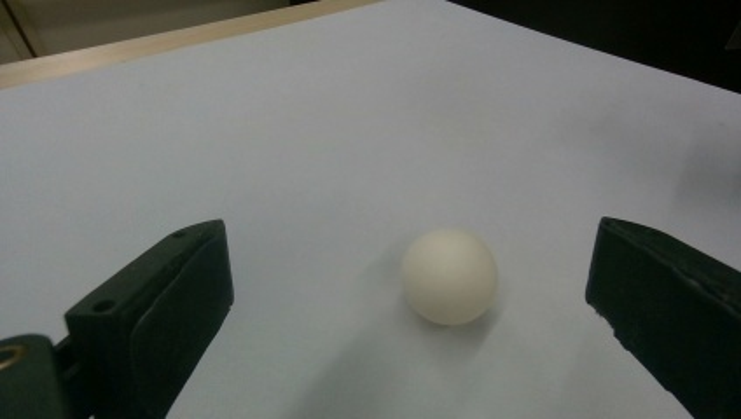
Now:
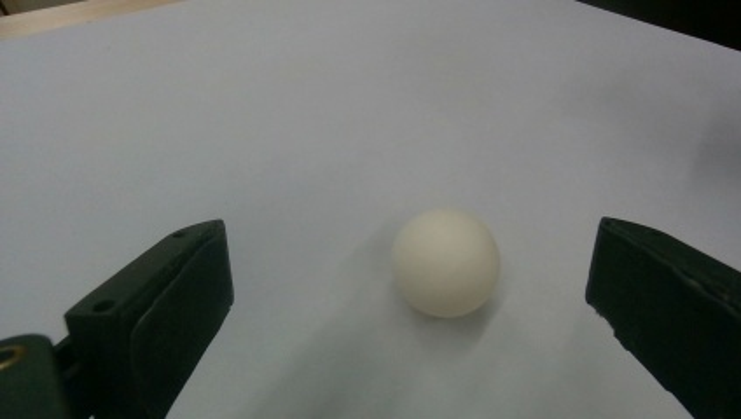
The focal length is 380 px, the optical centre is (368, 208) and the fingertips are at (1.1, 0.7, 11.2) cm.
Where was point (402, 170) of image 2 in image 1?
[408, 195]
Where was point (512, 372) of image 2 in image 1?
[513, 375]
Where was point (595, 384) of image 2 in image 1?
[591, 386]
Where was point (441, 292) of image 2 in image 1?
[446, 300]
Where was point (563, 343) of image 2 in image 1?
[560, 348]
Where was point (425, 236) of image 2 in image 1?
[431, 253]
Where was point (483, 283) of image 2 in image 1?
[484, 293]
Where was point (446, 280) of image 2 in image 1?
[450, 289]
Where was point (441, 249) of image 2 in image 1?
[445, 262]
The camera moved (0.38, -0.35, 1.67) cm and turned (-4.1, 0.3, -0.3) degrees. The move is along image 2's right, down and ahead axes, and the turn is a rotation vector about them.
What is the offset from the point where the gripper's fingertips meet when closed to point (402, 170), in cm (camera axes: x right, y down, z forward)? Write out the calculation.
Match in image 1: (408, 195)
Lens distortion: small
With the camera's turn undone = (408, 195) rotated by (4.1, -0.3, 0.3) degrees = (406, 168)
Shift in x = 406 - 402 = 4 px, too small to triangulate
Estimated depth: about 19.9 cm
Right of the camera = (x - centre x) * depth / focal length = (402 - 368) * 19.9 / 380 = 1.8 cm
Down from the camera = (y - centre y) * depth / focal length = (170 - 208) * 19.9 / 380 = -2.0 cm
Offset = (right, down, depth) - fingertips = (1.8, -2.0, 19.9) - (1.1, 0.7, 11.2) = (0.7, -2.7, 8.7) cm
Between the fingers? no
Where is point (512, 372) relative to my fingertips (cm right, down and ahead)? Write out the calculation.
Match in image 1: (513, 375)
Lens distortion: small
With the camera's turn undone = (513, 375) rotated by (4.1, -0.3, 0.3) degrees = (506, 344)
Shift in y = 344 - 372 = -28 px
Pixels from centre = 344 - 208 = 136 px
Depth = (focal length * move down - pixels from centre * move ahead) / shift = (380 * (-0.35) - 136 * 1.67) / (-28) = (-133 - 227.12) / (-28) = -360.12 / (-28) = 12.9 cm
Right of the camera = (x - centre x) * depth / focal length = (512 - 368) * 12.9 / 380 = 4.9 cm
Down from the camera = (y - centre y) * depth / focal length = (372 - 208) * 12.9 / 380 = 5.6 cm
Offset = (right, down, depth) - fingertips = (4.9, 5.6, 12.9) - (1.1, 0.7, 11.2) = (3.8, 4.9, 1.7) cm
Between the fingers? no
